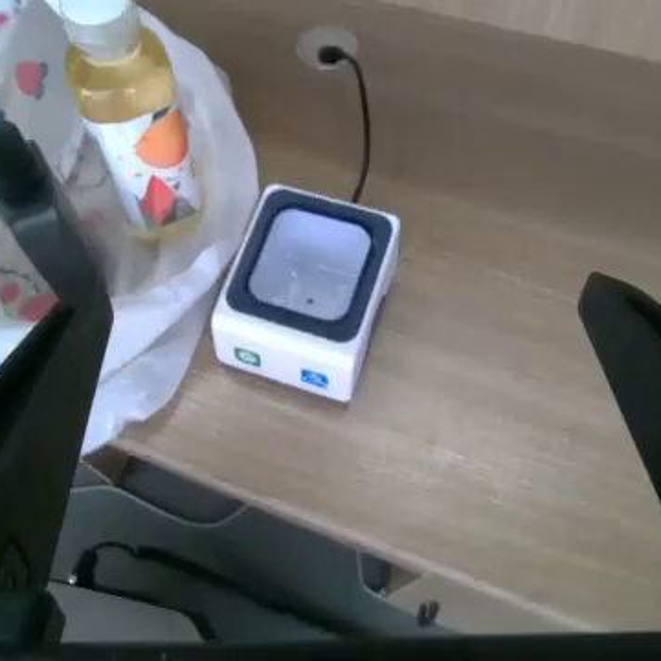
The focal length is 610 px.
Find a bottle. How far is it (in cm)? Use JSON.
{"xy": [120, 76], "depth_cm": 33.8}
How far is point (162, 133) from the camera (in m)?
0.372
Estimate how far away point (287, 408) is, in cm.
39.2
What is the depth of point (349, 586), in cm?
97.8
